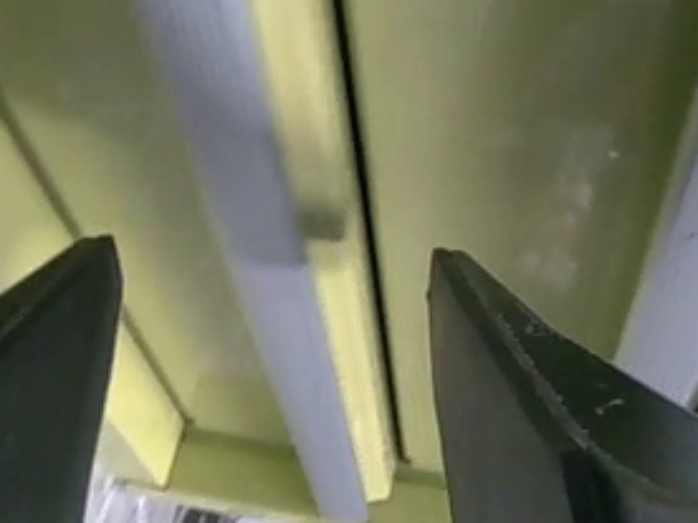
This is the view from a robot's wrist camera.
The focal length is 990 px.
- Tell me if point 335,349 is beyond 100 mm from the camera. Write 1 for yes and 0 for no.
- 1
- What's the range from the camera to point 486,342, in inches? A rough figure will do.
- Depth: 4 in.
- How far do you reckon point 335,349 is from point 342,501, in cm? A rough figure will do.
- Roughly 9 cm in a straight line.
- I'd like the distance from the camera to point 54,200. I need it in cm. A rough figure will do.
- 18 cm from the camera.
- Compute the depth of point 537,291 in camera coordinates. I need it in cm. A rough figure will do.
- The camera is 17 cm from point 537,291.
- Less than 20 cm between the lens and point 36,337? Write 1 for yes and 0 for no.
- 1
